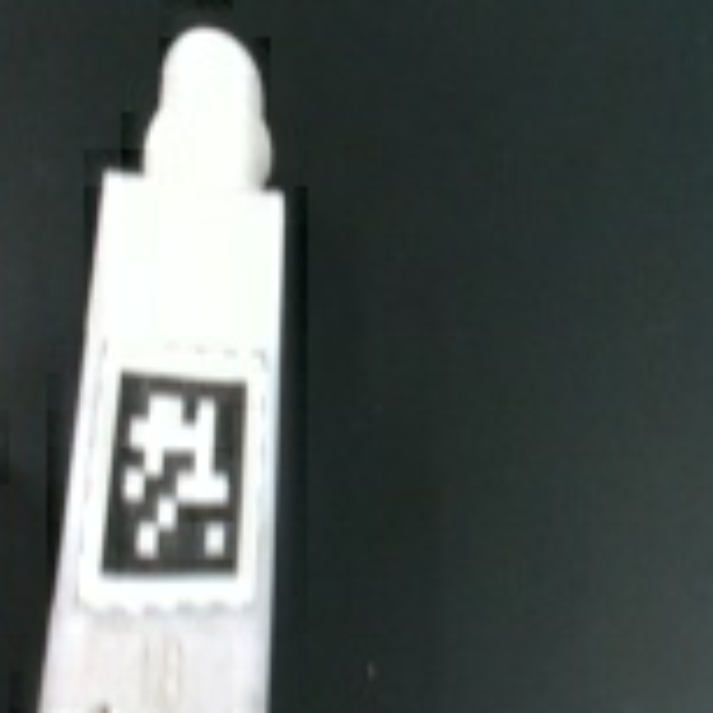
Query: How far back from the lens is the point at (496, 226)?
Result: 17.1 cm.
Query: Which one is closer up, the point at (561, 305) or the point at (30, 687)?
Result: The point at (30, 687).
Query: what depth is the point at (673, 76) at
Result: 19.2 cm.
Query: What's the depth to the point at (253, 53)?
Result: 17.9 cm.
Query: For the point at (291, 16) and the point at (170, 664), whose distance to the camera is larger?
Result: The point at (291, 16).
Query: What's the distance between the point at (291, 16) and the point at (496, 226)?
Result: 5.8 cm.
